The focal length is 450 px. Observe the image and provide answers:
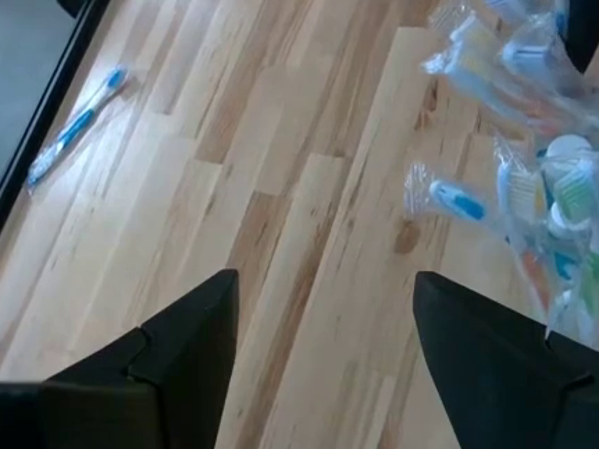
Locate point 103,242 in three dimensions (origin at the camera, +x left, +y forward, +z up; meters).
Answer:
(0.212, 0.479, -0.020)

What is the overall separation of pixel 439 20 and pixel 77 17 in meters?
0.465

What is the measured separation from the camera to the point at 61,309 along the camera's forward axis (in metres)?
0.472

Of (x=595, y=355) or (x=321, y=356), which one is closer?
(x=595, y=355)

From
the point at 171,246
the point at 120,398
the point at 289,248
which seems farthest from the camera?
the point at 171,246

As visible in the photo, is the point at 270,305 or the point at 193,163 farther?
the point at 193,163

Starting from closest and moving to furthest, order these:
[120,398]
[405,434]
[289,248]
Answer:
[120,398] < [405,434] < [289,248]

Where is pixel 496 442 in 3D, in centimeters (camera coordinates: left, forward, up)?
(-3.2, 7.4, -3.5)

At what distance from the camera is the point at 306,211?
1.349ft

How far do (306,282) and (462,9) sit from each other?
0.956ft

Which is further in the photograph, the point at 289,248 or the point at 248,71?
the point at 248,71

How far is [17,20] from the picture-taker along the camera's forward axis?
2.269 m

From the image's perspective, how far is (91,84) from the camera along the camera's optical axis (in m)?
0.560

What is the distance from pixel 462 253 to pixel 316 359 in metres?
0.144

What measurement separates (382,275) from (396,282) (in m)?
0.013

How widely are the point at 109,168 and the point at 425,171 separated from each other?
34.9 cm

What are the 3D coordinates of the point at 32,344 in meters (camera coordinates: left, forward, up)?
(0.286, 0.470, -0.128)

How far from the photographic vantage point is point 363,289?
0.374 metres

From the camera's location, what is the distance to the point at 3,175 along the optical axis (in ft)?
1.783

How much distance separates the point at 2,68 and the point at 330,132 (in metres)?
2.439

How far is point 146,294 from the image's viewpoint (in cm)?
44.2

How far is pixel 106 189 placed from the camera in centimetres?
50.1

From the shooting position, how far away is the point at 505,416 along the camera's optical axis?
7.1 centimetres
